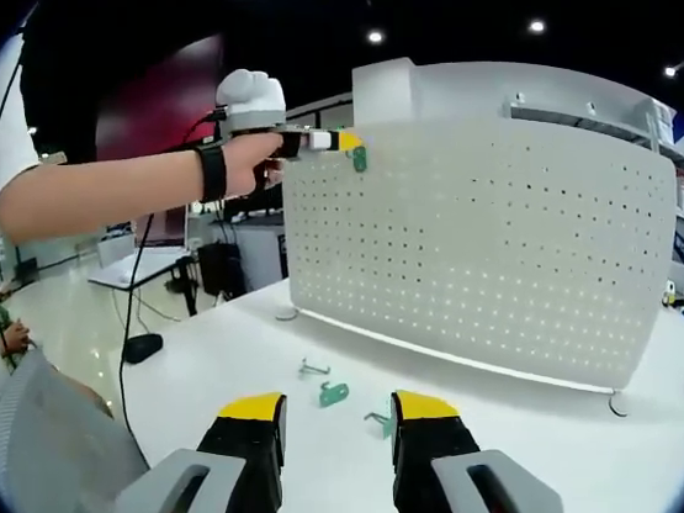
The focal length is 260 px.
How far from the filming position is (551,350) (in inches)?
10.81

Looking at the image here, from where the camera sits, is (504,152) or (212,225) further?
(212,225)

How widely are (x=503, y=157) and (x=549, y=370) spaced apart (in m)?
0.322

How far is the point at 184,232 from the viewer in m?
0.675

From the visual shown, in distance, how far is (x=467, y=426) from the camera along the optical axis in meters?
0.243

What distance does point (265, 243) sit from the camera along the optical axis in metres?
2.382

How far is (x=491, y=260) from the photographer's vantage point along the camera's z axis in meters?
0.318

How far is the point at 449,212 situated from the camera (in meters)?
0.341

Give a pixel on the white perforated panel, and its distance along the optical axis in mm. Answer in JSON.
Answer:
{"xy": [482, 238], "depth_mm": 320}

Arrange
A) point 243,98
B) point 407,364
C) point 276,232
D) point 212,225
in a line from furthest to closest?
point 212,225, point 276,232, point 407,364, point 243,98

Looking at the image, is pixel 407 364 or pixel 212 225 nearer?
pixel 407 364

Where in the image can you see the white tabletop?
(579, 449)

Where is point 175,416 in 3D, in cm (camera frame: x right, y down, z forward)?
(-22.7, 21.3, 25.1)

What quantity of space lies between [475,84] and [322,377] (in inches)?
118.37

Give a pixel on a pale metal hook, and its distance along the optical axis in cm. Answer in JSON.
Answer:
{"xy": [313, 369], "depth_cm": 37.5}

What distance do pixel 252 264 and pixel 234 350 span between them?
223.6 cm

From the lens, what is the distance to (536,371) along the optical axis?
291mm

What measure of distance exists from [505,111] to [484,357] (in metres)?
2.052

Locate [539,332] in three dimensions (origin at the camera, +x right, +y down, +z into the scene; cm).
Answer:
(28.7, 10.4, 28.6)

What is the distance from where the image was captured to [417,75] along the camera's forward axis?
7.694 ft
